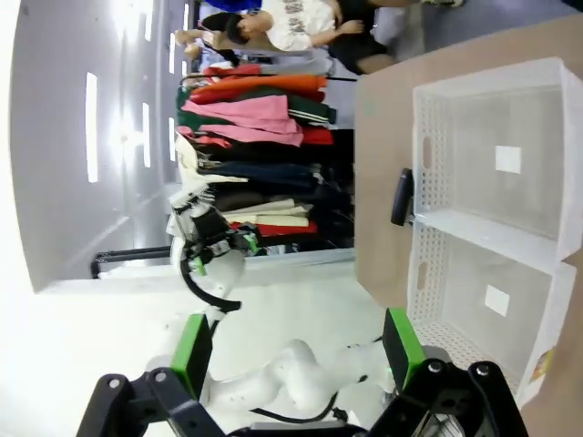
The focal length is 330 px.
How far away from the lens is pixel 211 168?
1.794 meters

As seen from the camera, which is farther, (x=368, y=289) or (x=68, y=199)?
(x=68, y=199)

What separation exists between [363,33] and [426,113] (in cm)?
145.9

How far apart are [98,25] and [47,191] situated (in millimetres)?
1918

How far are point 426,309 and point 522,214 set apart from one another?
0.261m

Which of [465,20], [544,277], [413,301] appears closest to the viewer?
[544,277]

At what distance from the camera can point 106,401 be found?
7.5 centimetres

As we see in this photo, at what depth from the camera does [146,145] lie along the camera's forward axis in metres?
4.641

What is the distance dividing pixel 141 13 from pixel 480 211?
5268 mm

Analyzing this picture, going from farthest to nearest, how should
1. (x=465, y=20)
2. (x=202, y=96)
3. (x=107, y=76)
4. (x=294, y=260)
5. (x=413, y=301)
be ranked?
(x=107, y=76) → (x=294, y=260) → (x=202, y=96) → (x=465, y=20) → (x=413, y=301)

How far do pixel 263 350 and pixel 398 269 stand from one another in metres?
1.507

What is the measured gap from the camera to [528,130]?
1.110ft

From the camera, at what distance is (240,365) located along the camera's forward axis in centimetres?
198.1

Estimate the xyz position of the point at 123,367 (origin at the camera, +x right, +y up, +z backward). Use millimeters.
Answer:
(-1122, -929, -1817)

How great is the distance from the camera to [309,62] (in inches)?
143.07

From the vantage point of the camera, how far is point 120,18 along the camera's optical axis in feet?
10.070

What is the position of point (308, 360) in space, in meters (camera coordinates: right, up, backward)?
(0.037, -0.386, -0.885)

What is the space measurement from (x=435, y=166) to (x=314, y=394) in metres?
0.647

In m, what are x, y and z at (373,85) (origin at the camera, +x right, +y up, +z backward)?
(0.190, 0.343, -0.746)

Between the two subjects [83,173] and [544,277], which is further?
[83,173]

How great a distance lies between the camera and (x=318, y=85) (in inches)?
67.89

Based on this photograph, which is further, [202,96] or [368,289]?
[202,96]

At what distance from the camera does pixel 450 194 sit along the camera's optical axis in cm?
51.4
